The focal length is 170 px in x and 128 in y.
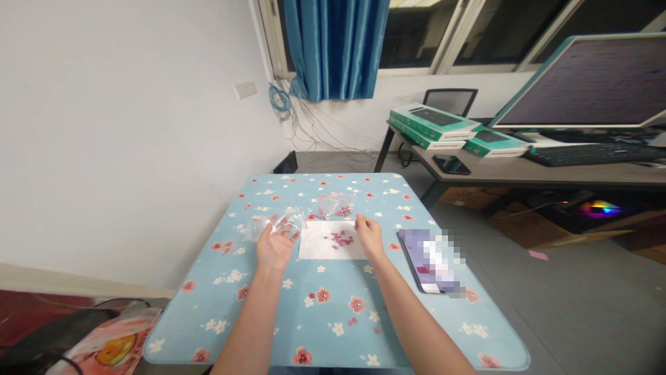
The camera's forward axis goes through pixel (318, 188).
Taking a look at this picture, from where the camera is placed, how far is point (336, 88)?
1561mm

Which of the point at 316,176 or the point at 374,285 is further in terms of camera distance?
the point at 316,176

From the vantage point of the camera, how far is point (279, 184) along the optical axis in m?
0.61

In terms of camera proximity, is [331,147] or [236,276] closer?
[236,276]

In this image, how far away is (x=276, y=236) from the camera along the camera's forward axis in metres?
0.37

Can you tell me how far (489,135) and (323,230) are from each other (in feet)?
2.81

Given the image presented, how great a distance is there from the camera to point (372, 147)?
2.23 meters

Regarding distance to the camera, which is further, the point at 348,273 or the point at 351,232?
the point at 351,232

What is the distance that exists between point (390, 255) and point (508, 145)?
28.84 inches

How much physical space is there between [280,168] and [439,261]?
4.054 ft

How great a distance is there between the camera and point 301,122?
6.334ft

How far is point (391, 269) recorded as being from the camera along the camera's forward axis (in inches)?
11.87

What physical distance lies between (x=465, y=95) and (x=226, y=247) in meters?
2.37

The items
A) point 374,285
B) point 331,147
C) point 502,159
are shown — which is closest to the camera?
point 374,285

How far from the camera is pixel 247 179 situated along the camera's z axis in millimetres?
654

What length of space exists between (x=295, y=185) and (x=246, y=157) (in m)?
0.70

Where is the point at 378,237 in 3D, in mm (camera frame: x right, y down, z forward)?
(127, 137, 349)

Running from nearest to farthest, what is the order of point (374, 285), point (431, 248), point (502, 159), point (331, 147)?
point (374, 285) → point (431, 248) → point (502, 159) → point (331, 147)

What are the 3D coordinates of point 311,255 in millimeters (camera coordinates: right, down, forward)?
(-15, 205, 384)

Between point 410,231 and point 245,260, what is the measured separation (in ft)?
1.32

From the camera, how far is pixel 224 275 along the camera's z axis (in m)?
0.35

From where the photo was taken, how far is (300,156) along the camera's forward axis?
2103 mm

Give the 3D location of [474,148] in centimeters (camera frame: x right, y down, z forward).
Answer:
(62.3, -21.4, 66.1)
